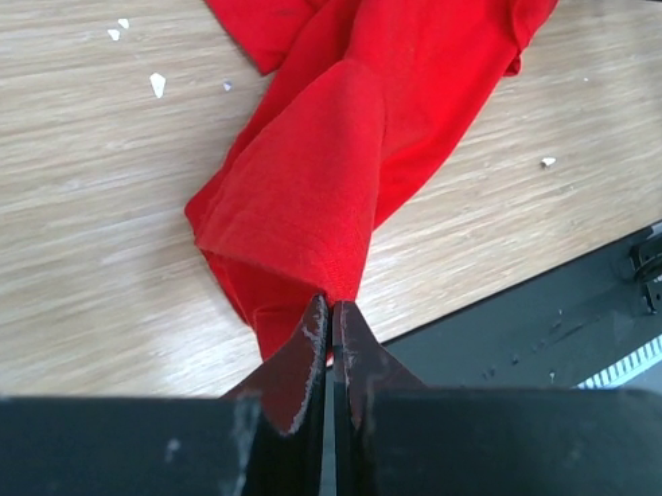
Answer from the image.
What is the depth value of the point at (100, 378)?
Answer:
About 331 millimeters.
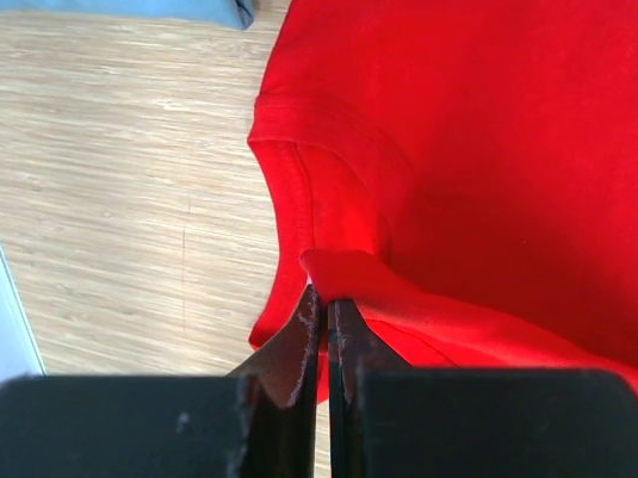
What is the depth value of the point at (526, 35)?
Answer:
About 207 millimeters.
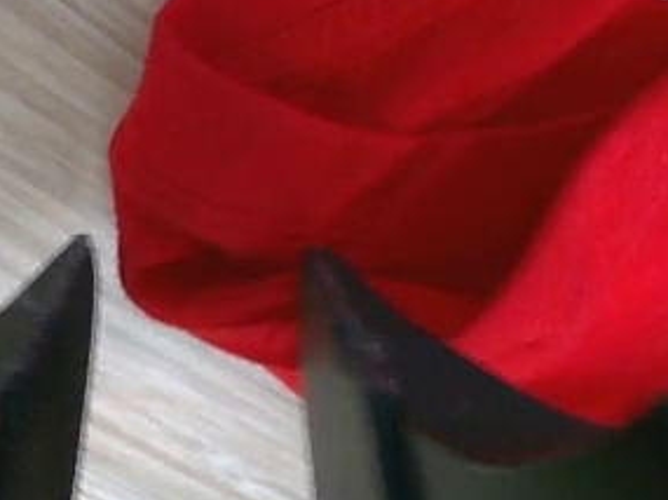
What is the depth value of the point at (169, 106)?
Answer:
About 145 millimeters.
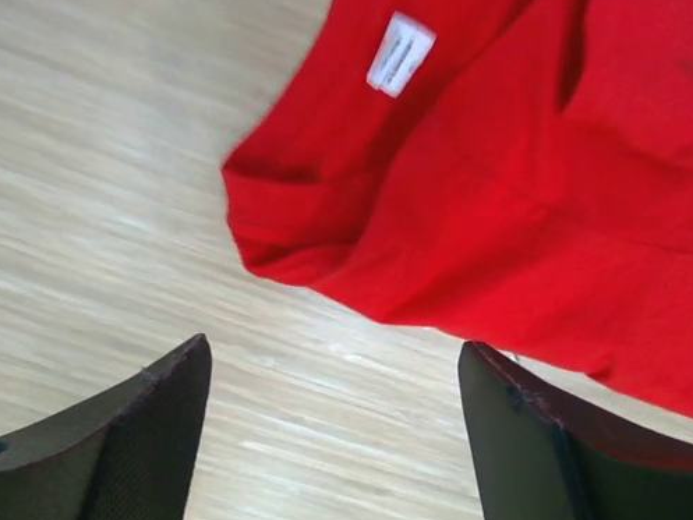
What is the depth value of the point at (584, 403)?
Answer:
About 98 millimeters.
